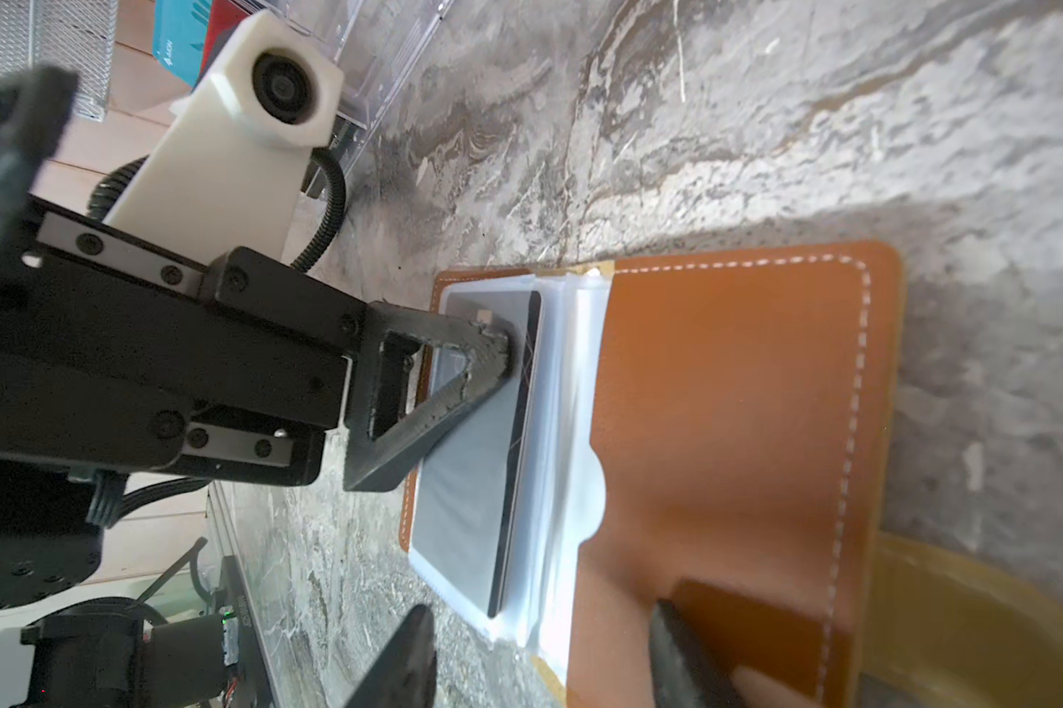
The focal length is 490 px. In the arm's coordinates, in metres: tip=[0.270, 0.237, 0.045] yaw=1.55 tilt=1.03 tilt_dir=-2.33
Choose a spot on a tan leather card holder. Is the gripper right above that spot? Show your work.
Tan leather card holder: pixel (728, 416)
Spot straight below the gripper: (612, 604)
Gap right in the picture ≈ 0.031 m
Gap up in the picture ≈ 0.039 m
Picture right, in the arm's axes = (cos(yaw), sin(yaw)) = (cos(1.55), sin(1.55)) = (0.021, 1.000)
Picture up, in the arm's axes = (-sin(yaw), cos(yaw)) = (-1.000, 0.021)
Move = gap right × picture right + gap up × picture up = 0.031 × (0.021, 1.000) + 0.039 × (-1.000, 0.021) = (-0.038, 0.032) m
New position = tip + move = (0.270, 0.237) + (-0.038, 0.032) = (0.232, 0.269) m
Length of the move = √((-0.038)² + 0.032²) = 0.050 m
Lined up (within 0.02 m)? 0.050 ≥ 0.02, so no
